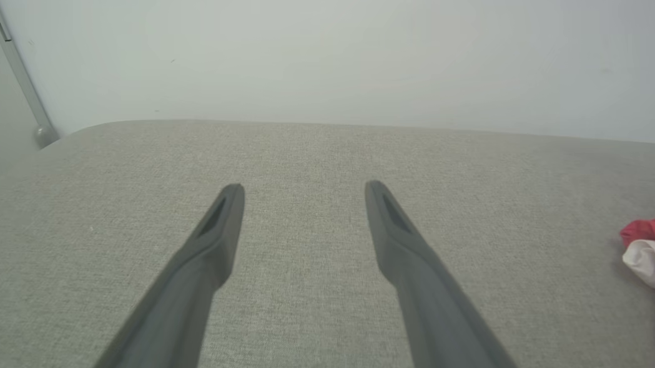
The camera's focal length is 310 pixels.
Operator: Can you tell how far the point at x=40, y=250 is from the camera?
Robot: 0.233 metres
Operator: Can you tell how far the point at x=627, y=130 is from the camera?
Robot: 0.649 metres
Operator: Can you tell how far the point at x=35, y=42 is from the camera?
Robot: 0.571 metres
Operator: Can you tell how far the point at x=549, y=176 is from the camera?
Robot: 0.347 metres
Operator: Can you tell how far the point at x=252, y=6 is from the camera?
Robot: 0.531 metres
